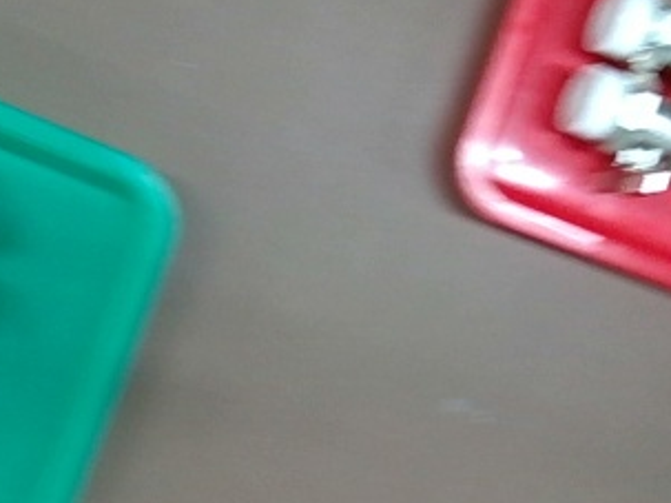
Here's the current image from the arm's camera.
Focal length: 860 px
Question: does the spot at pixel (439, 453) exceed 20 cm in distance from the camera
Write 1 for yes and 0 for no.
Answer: 1

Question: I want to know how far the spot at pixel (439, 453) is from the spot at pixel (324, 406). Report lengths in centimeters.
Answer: 8.4 cm.

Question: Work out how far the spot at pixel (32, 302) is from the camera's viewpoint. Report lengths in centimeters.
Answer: 47.8 cm.

